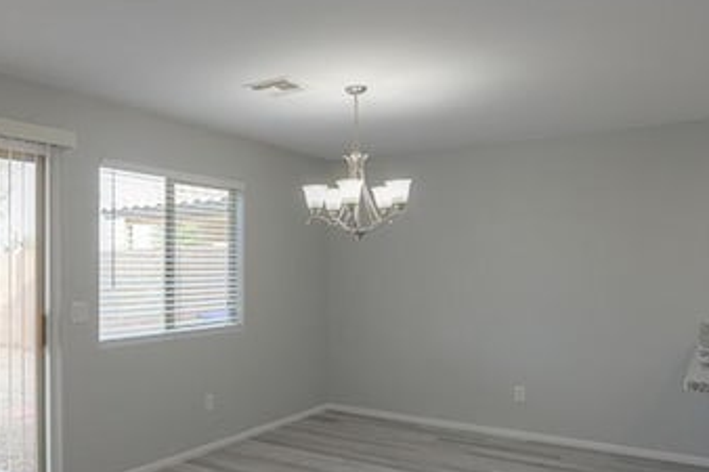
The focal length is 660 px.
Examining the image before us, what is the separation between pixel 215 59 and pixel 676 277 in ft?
12.0

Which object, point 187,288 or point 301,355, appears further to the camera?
point 301,355

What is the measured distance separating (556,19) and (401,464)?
121 inches

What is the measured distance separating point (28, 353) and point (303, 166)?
10.3ft

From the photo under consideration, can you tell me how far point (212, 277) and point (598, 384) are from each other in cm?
305

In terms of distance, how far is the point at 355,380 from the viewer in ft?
20.5

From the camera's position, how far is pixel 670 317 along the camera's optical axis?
5087 millimetres

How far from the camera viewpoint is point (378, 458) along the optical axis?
4791 millimetres

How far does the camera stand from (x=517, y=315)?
5596mm

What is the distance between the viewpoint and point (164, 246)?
14.9 ft

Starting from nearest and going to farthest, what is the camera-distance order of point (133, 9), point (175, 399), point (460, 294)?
point (133, 9) < point (175, 399) < point (460, 294)

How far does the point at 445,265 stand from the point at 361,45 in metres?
3.04

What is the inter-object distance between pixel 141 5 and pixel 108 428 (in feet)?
8.61

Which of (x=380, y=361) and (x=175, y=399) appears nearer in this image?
(x=175, y=399)

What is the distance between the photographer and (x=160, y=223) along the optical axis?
4.49 meters

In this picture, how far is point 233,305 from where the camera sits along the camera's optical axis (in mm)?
5206

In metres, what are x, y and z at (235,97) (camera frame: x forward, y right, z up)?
(4.00, -0.74, 0.84)

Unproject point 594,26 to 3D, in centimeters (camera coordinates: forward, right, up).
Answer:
(308, 101, 90)

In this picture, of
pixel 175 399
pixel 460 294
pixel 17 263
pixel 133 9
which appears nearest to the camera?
pixel 133 9

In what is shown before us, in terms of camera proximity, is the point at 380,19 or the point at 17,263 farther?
the point at 17,263

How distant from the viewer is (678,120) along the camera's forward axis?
507cm

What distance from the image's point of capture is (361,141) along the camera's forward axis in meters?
5.46

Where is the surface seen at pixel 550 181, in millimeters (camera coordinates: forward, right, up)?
(5522, 1503, 418)
